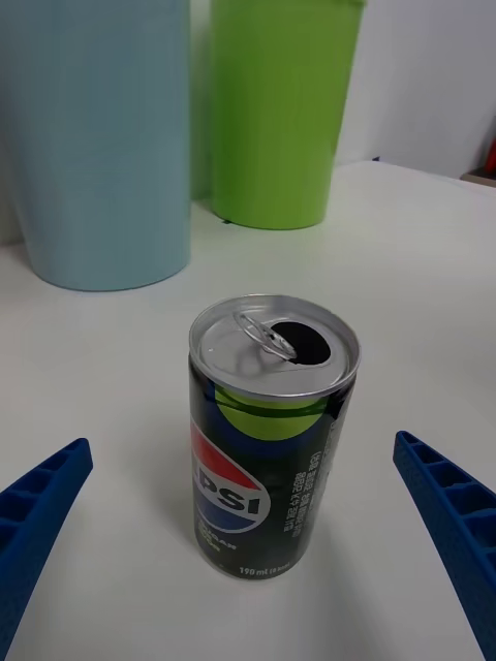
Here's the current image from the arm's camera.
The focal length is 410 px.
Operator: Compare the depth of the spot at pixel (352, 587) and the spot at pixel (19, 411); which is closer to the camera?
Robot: The spot at pixel (352, 587) is closer to the camera.
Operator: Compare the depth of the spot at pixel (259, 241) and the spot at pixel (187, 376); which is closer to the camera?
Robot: The spot at pixel (187, 376) is closer to the camera.
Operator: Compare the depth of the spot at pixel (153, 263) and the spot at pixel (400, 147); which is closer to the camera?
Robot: The spot at pixel (153, 263) is closer to the camera.
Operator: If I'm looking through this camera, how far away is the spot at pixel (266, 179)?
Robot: I'd estimate 45.3 cm.
